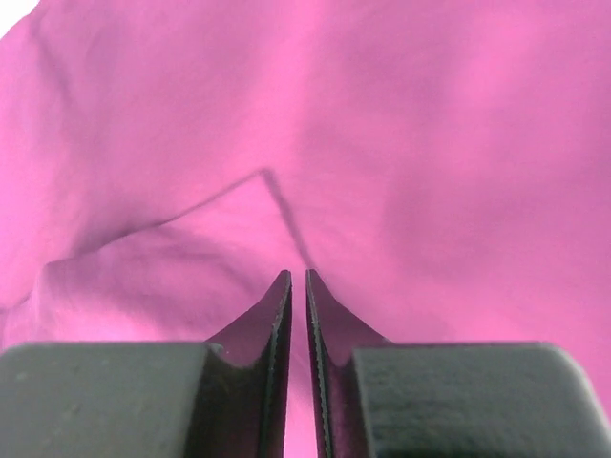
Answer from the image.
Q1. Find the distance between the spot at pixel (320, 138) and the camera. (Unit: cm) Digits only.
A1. 20.8

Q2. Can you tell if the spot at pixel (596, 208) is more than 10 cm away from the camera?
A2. yes

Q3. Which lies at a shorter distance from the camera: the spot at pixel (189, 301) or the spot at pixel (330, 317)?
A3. spot at pixel (330, 317)

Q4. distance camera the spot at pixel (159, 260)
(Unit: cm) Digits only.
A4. 26.0

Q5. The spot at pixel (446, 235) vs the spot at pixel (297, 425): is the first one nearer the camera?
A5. yes

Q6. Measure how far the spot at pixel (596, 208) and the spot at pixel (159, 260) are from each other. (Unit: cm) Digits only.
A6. 25.5

